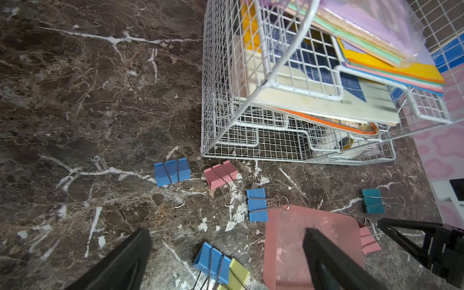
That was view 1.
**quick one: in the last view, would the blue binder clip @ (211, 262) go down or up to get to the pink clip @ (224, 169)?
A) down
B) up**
B) up

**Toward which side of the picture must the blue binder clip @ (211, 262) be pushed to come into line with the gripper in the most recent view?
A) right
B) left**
A) right

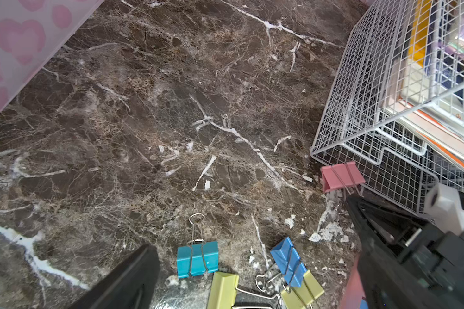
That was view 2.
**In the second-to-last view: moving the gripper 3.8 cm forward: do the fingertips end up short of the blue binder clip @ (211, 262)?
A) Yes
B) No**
A) Yes

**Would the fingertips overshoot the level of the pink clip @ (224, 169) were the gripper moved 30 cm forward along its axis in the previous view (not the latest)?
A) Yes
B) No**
A) Yes

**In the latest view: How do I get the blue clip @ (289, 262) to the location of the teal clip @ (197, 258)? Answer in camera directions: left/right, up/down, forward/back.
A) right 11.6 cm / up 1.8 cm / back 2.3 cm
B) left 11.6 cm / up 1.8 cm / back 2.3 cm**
B) left 11.6 cm / up 1.8 cm / back 2.3 cm

